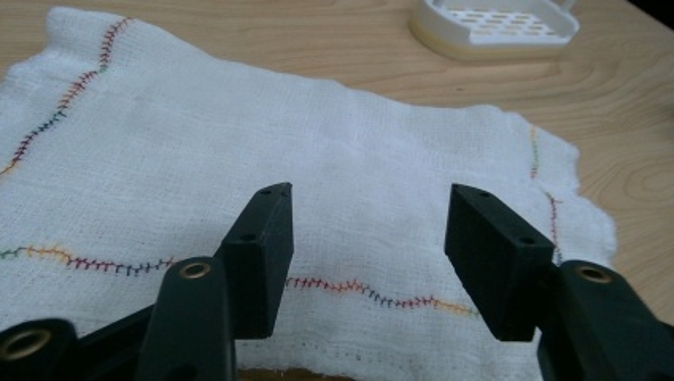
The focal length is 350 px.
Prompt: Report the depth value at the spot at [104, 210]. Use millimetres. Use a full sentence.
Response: The range from the camera to the spot at [104, 210] is 121 mm.

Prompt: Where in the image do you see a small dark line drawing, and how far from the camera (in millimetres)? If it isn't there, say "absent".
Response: absent

